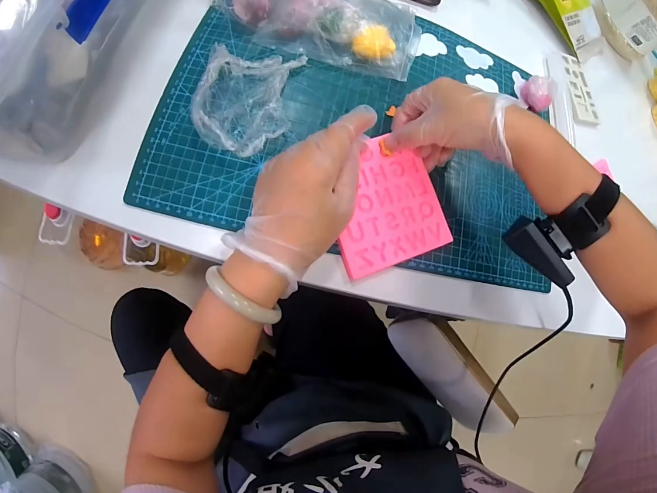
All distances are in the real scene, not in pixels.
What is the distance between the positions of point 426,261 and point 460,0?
0.382m

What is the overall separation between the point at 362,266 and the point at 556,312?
0.830ft

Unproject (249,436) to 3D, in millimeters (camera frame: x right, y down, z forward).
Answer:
(-116, 252, 428)

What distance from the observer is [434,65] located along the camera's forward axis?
0.360 meters

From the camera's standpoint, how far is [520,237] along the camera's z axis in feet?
0.876

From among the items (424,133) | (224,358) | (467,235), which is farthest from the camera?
(467,235)

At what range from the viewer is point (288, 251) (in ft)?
0.810

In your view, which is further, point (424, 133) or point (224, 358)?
point (424, 133)

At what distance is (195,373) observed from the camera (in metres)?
0.257

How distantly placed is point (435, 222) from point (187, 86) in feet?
0.883

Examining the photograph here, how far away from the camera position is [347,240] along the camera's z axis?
0.305 metres

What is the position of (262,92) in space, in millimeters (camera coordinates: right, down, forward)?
(-65, -138, 305)

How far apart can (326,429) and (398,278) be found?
209mm

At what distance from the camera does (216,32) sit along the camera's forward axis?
310 millimetres

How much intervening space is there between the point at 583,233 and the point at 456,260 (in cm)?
13.0

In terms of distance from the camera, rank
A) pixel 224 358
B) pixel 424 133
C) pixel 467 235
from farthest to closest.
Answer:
pixel 467 235
pixel 424 133
pixel 224 358

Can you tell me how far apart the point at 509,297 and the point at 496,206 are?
3.91 inches

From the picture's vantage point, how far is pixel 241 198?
296 mm

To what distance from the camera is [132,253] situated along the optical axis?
810 millimetres

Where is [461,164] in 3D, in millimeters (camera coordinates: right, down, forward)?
(137, -85, 349)

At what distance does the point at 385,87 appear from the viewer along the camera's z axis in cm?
34.2

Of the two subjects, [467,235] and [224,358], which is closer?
[224,358]
